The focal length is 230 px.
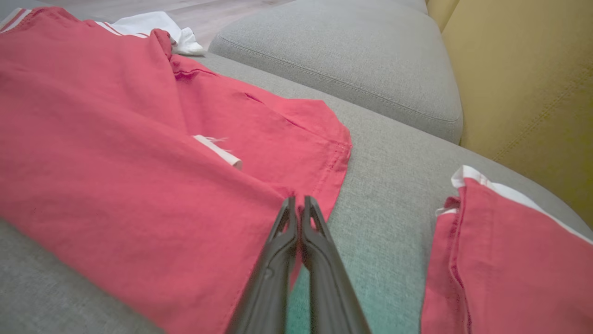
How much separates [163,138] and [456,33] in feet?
3.567

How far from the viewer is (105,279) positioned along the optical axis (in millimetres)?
96

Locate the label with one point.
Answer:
(217, 150)

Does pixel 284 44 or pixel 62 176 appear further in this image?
pixel 284 44

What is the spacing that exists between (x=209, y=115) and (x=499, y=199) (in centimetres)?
21.1

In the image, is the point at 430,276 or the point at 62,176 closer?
the point at 62,176

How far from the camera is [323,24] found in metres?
0.510

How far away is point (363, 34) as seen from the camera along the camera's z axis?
515 mm

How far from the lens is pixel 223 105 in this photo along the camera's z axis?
184 millimetres

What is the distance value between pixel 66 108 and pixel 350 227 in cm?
19.2

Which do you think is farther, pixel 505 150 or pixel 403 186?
pixel 505 150

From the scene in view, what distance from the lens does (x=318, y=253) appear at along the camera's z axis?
7.4cm

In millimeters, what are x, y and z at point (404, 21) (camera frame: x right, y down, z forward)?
(351, -536, 729)

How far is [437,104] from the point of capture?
416 millimetres

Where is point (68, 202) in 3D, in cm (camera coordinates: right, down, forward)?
(-10.9, 0.8, 10.4)

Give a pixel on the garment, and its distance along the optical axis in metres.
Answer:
(116, 139), 0.124 metres

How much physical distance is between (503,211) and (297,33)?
18.93 inches

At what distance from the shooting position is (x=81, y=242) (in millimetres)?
100

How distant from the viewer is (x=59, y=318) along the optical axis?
9.2 cm
